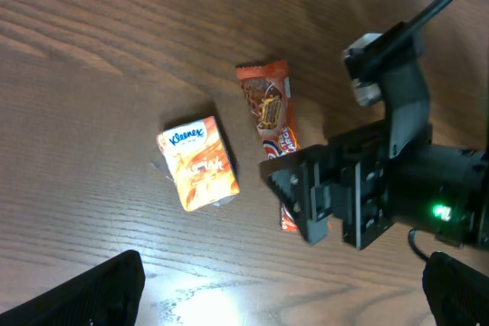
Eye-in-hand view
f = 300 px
Lining up the fingers on the long orange-brown snack bar located at (263,80) means moving them 2 centimetres to the left and 2 centimetres up.
The left-right offset of the small orange tissue pack located at (191,144) with respect to the end effector is 8 centimetres to the left.
The remaining forward travel before the fingers are even with the small orange tissue pack located at (191,144) is 17 centimetres.
The approach depth from the fingertips to the long orange-brown snack bar located at (263,80) is about 21 centimetres.
